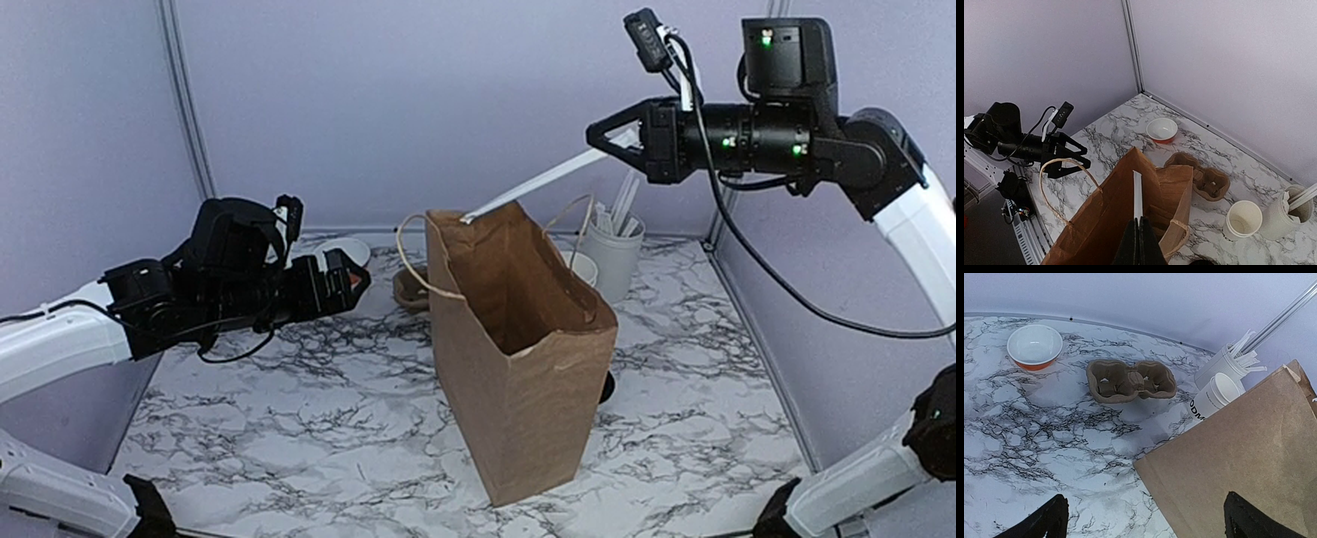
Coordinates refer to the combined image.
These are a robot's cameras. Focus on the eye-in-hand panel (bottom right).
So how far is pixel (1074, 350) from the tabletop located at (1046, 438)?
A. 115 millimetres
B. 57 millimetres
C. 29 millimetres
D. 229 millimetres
D
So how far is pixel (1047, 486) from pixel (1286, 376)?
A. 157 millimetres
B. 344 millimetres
B
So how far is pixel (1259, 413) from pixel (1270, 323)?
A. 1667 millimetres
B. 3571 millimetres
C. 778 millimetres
C
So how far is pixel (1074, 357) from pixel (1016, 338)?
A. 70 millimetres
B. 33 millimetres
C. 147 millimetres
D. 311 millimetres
C
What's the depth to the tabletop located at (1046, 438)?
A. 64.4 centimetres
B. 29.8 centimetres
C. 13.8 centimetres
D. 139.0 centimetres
B
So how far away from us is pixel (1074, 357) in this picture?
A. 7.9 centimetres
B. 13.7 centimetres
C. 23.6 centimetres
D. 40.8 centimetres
D
